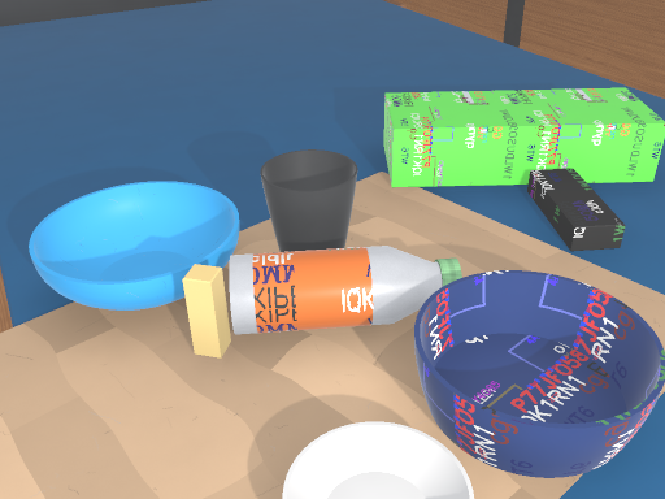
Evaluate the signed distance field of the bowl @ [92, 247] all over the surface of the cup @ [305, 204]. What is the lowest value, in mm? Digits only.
22
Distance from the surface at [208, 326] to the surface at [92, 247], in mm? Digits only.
156
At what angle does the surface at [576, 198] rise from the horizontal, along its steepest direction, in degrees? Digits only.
0
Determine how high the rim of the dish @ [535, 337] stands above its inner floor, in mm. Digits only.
42
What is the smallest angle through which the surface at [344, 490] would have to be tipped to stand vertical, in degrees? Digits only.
89
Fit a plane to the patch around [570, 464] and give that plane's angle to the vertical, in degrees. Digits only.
15
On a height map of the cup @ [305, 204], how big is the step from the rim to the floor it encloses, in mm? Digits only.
79
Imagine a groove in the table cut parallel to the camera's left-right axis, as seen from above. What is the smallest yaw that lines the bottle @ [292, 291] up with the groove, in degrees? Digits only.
5
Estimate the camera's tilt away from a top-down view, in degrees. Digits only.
58
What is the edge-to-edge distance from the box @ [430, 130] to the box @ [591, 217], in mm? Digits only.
7
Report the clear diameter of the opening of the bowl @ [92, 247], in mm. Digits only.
139
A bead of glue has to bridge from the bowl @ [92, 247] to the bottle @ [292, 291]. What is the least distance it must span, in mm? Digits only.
7
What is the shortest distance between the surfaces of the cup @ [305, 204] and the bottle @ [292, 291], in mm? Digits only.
16
